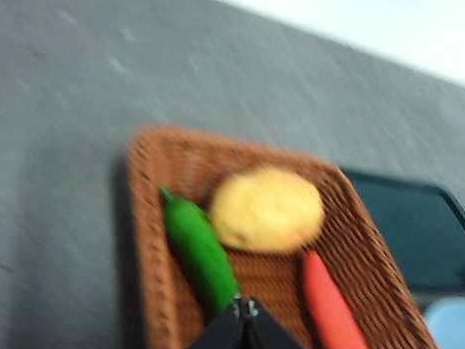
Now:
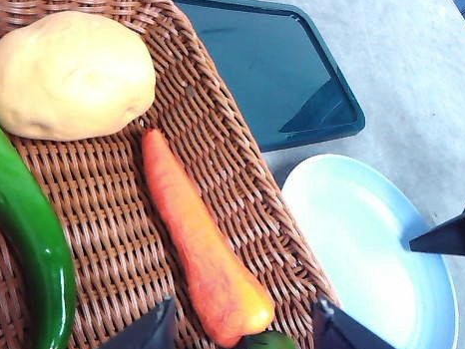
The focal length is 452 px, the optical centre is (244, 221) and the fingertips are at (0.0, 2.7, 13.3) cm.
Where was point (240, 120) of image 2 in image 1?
[387, 253]
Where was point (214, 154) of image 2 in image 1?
[362, 279]
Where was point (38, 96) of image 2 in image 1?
[245, 216]
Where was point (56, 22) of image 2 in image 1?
[265, 172]
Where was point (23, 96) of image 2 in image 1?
[236, 216]
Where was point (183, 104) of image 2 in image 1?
[340, 241]
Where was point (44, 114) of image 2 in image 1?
[246, 229]
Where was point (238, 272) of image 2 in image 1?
out of view
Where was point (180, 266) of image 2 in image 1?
out of view
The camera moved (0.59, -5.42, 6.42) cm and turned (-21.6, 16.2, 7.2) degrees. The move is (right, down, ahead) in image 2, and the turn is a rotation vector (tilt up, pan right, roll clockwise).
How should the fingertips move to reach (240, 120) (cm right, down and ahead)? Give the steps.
Same point in image 1: (387, 253)
Lens distortion: small
Corrected for the turn = (387, 253) rotated by (21.6, -16.2, -7.2) degrees = (249, 69)
Parallax in y = 69 − 120 = -51 px
Pixels from centre = 69 − 221 = -152 px
Depth = (focal length × move down − pixels from centre × move ahead) / parallax = (452 × (-5.42) − (-152) × 6.42) / (-51) = (-2449.84 − (-975.84)) / (-51) = -1474 / (-51) = 28.9 cm
Right of the camera = (x − centre x) × depth / focal length = (240 − 244) × 28.9 / 452 = -0.3 cm
Down from the camera = (y − centre y) × depth / focal length = (120 − 221) × 28.9 / 452 = -6.5 cm
Offset = (right, down, depth) − fingertips = (-0.3, -6.5, 28.9) − (0.0, 2.7, 13.3) = (-0.3, -9.2, 15.6) cm
Would the fingertips close on that exact spot? no
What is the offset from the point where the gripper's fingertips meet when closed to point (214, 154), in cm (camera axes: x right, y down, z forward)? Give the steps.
Same point in image 1: (362, 279)
Lens distortion: small
Corrected for the turn = (362, 279) rotated by (21.6, -16.2, -7.2) degrees = (227, 99)
Parallax in y = 99 − 154 = -55 px
Pixels from centre = 99 − 221 = -122 px
Depth = (focal length × move down − pixels from centre × move ahead) / parallax = (452 × (-5.42) − (-122) × 6.42) / (-55) = (-2449.84 − (-783.24)) / (-55) = -1666.6 / (-55) = 30.3 cm
Right of the camera = (x − centre x) × depth / focal length = (214 − 244) × 30.3 / 452 = -2.0 cm
Down from the camera = (y − centre y) × depth / focal length = (154 − 221) × 30.3 / 452 = -4.5 cm
Offset = (right, down, depth) − fingertips = (-2.0, -4.5, 30.3) − (0.0, 2.7, 13.3) = (-2.0, -7.2, 17.0) cm
Would the fingertips close on that exact spot? no
